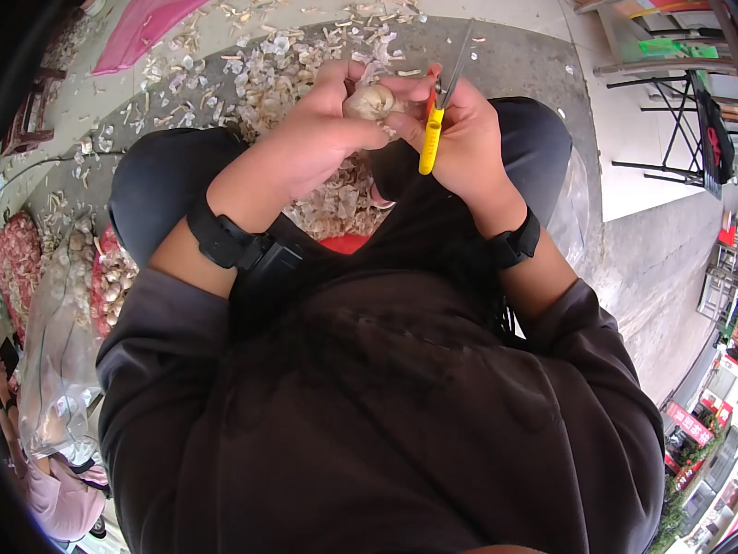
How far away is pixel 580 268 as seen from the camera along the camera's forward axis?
36.63 inches

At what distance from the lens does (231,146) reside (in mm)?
275

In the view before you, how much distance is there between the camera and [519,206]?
9.33 inches

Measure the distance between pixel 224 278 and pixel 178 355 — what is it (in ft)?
0.257

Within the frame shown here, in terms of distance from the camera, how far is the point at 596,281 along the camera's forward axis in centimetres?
99.1

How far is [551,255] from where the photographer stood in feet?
0.818

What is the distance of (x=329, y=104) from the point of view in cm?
18.3

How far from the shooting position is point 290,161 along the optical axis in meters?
0.185

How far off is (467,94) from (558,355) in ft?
0.856

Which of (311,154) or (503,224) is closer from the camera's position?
(311,154)

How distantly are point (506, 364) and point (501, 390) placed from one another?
3.2 cm

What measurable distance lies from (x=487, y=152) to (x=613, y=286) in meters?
1.428

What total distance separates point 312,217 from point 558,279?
553 mm

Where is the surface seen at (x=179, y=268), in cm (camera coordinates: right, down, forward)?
(-15.4, -0.6, 19.1)

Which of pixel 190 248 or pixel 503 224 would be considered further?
pixel 503 224

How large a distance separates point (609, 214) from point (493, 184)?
114.9cm

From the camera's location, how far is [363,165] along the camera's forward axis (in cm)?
65.7

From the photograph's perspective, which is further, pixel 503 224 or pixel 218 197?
pixel 503 224

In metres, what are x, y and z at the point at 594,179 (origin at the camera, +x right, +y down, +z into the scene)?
(0.889, -0.398, 0.818)

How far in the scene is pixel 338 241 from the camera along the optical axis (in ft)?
2.301

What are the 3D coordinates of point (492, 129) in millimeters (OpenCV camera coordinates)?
(98, -121, 193)
